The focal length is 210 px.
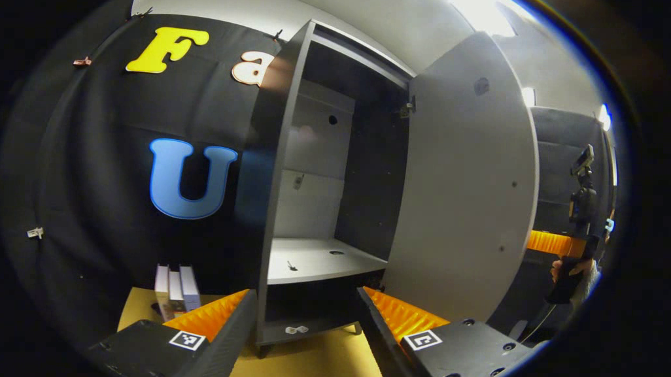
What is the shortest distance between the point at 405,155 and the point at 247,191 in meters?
0.420

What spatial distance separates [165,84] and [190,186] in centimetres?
44.9

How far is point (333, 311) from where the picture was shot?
522mm

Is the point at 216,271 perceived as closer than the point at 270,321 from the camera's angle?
No

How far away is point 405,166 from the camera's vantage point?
546mm

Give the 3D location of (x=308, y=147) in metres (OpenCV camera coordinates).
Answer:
(-0.084, -0.150, 0.650)

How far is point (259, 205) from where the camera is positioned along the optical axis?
33.9 cm

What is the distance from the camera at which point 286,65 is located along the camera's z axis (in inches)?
14.74

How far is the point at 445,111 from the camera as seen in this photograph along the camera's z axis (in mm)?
443

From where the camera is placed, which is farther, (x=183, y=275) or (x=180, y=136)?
(x=180, y=136)

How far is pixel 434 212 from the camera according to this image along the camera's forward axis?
45.3cm

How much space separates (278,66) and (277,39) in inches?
24.37

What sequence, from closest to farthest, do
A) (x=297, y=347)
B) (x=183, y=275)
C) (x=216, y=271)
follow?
(x=183, y=275) → (x=297, y=347) → (x=216, y=271)

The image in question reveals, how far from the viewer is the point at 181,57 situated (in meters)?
0.480

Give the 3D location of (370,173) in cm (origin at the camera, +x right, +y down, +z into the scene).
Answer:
(11.1, -5.4, 65.1)

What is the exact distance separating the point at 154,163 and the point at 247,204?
0.409 metres

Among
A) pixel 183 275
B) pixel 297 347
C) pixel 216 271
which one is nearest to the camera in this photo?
pixel 183 275

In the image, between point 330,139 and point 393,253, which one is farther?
point 330,139

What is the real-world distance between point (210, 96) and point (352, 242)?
77.8 centimetres

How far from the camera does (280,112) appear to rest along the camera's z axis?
32.5 centimetres

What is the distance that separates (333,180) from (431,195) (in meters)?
0.347

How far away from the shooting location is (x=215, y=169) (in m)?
0.625

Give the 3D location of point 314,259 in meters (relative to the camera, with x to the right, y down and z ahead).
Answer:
(-0.046, 0.195, 0.480)
